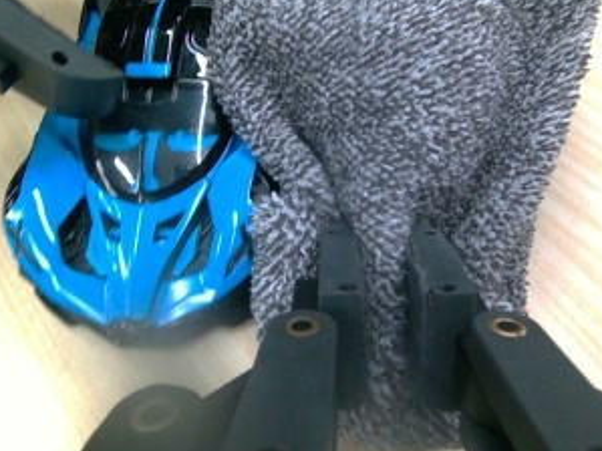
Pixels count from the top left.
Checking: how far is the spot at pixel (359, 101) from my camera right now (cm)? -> Around 8.9 cm.
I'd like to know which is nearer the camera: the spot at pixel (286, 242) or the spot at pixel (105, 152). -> The spot at pixel (286, 242).
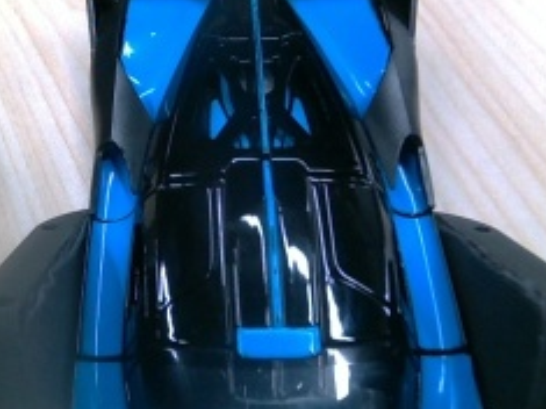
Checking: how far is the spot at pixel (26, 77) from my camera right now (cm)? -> Around 12.6 cm.
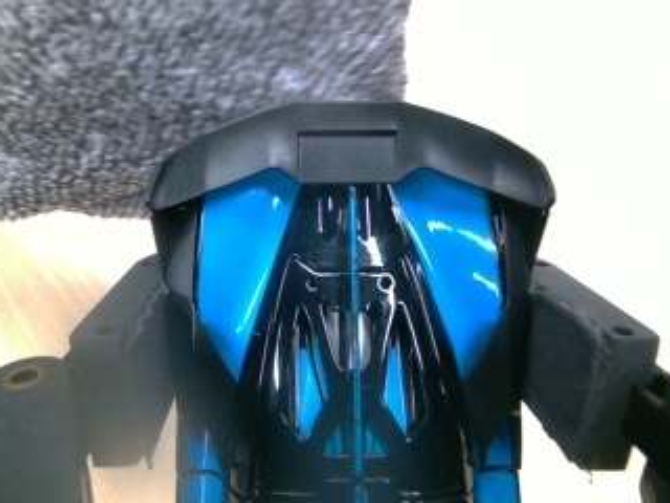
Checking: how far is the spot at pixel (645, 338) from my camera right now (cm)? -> Around 6.5 cm.
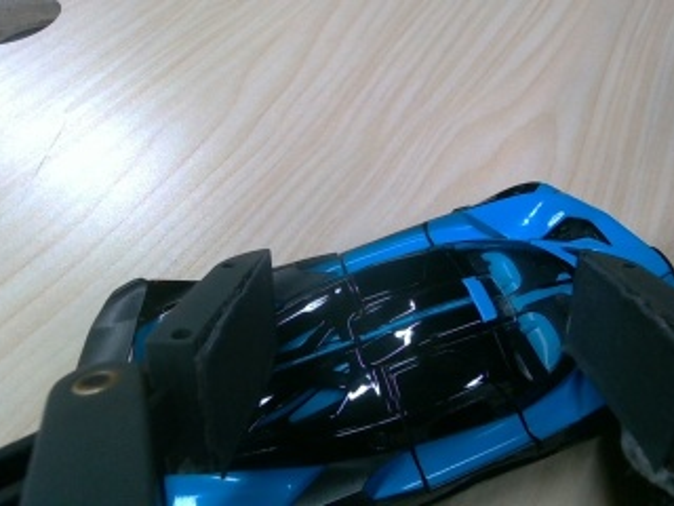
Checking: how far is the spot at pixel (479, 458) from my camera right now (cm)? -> Around 8.3 cm.
